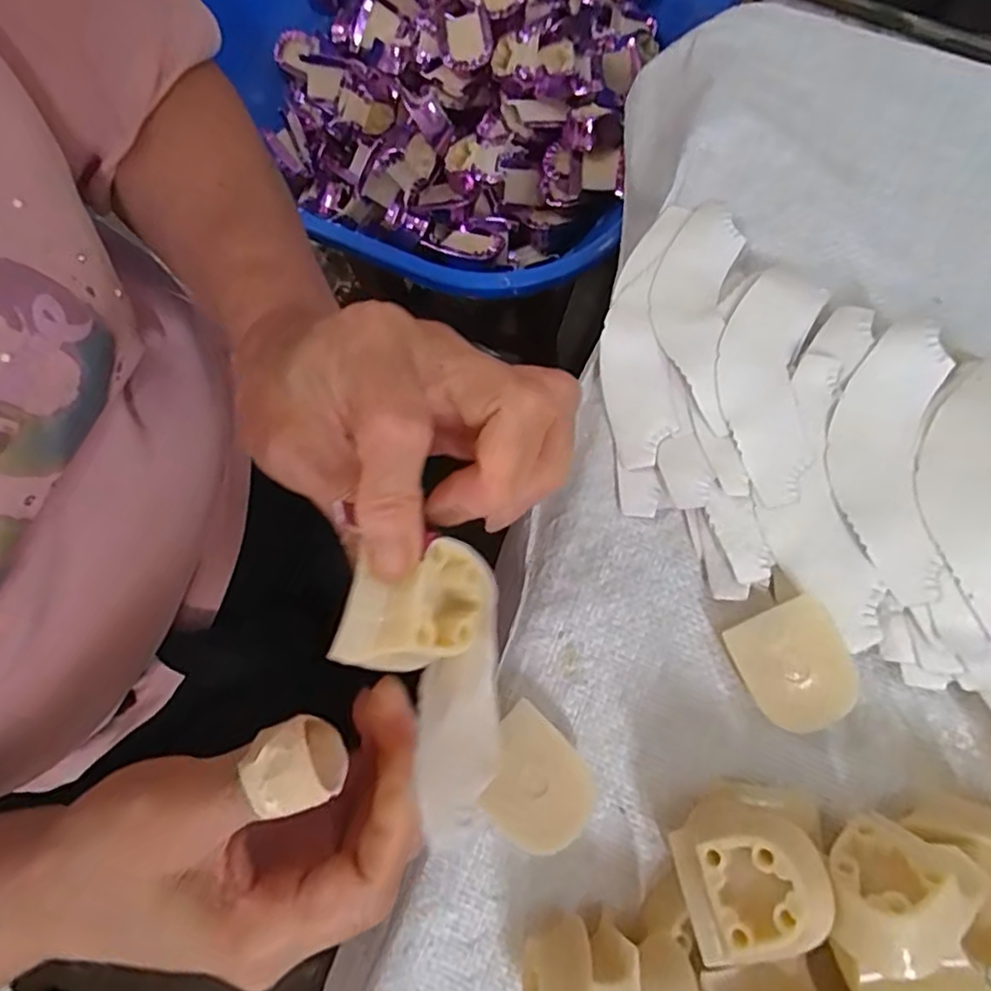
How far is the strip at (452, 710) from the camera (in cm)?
17.7
